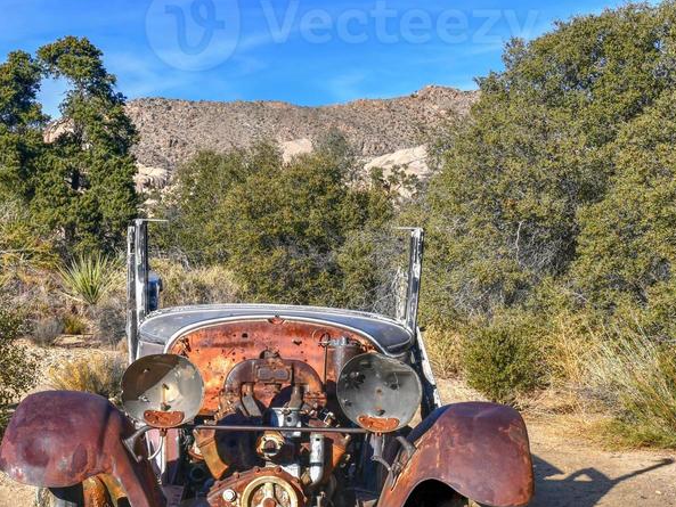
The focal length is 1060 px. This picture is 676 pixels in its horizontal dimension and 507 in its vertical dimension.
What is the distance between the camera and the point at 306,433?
5312 millimetres

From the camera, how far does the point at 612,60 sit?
19578 millimetres

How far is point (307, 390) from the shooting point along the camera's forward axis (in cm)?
577

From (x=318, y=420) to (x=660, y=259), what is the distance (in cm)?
896

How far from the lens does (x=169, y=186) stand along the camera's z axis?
38.0 metres

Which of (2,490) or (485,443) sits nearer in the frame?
(485,443)

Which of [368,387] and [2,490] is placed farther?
[2,490]

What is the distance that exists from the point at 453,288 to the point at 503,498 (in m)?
11.6

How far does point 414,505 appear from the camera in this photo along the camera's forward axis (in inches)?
228

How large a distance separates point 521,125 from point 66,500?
13.0m

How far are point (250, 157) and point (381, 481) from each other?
916 inches

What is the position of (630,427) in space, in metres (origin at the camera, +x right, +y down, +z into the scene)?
(2.93, 1.76, 10.77)

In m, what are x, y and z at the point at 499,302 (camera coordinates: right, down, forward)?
(2.38, 0.74, 15.88)

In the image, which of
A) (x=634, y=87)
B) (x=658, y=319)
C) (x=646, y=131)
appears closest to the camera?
(x=658, y=319)

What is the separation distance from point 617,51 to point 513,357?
8.57 metres

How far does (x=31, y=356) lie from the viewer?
1347 cm

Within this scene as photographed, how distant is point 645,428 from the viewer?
10600mm

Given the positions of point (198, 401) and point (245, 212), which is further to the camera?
point (245, 212)

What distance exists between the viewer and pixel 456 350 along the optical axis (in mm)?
14691

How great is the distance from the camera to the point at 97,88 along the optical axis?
968 inches

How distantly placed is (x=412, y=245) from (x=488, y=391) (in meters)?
5.91

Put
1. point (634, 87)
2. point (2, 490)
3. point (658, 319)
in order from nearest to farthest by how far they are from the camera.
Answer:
point (2, 490) < point (658, 319) < point (634, 87)

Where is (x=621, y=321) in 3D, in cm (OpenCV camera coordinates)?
(347, 85, 1326)
